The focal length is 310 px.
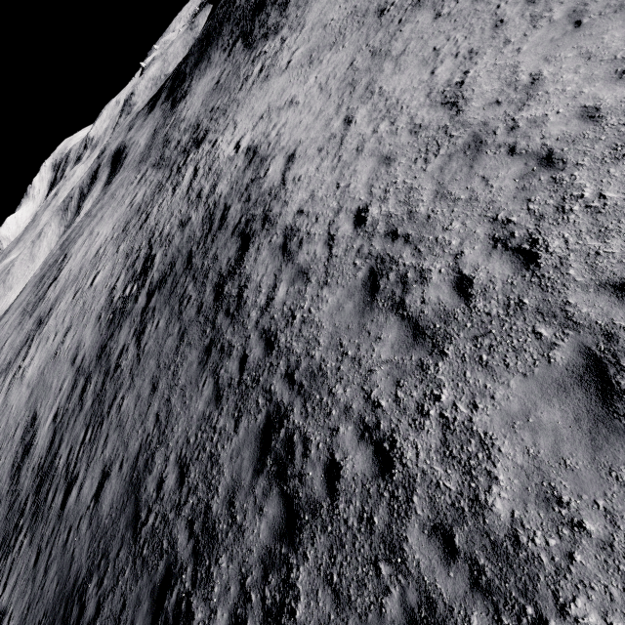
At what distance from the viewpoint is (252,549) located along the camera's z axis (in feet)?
19.5

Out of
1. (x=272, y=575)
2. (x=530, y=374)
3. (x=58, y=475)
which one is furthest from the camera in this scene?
(x=58, y=475)

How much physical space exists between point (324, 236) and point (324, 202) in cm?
157

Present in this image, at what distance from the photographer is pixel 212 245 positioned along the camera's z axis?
44.9 ft

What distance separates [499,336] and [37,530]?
1841 centimetres

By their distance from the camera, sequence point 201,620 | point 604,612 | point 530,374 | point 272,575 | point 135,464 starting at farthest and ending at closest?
point 135,464, point 201,620, point 272,575, point 530,374, point 604,612

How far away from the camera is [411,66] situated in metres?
11.1

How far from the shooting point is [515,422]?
4.27m

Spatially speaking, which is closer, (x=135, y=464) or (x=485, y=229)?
(x=485, y=229)

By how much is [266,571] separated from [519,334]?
5915 millimetres

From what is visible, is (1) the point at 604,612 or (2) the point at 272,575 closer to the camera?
(1) the point at 604,612

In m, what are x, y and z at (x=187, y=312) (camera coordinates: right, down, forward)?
(-4.85, 0.02, 12.16)

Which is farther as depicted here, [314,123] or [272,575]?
[314,123]

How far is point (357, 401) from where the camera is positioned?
5.87 meters

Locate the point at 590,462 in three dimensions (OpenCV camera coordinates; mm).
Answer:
(3247, 1752, 3652)

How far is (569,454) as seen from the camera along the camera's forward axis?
379 cm

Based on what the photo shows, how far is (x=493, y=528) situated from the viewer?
389 cm

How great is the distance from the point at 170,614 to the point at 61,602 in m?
6.29

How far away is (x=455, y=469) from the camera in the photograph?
4.43m

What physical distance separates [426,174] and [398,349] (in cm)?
467

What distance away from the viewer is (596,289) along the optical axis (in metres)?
4.42

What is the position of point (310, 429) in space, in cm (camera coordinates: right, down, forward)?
(-5, 235, 629)

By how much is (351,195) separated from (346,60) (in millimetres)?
10974
